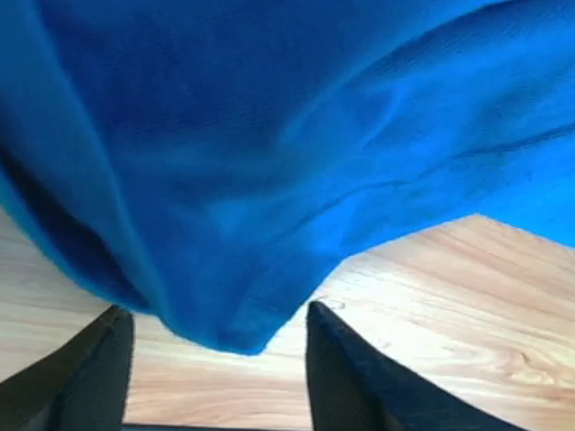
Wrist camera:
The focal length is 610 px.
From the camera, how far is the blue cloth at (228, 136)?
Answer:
about 0.081 meters
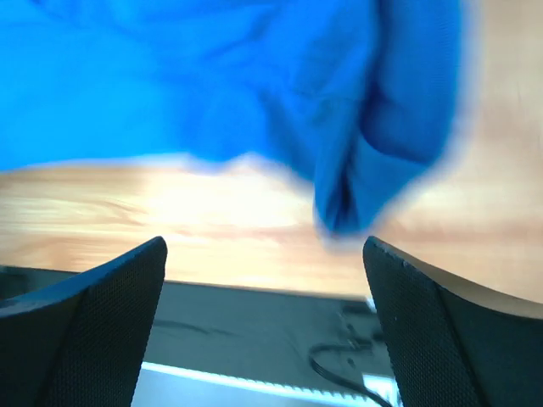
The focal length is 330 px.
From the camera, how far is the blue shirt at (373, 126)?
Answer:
about 0.263 meters
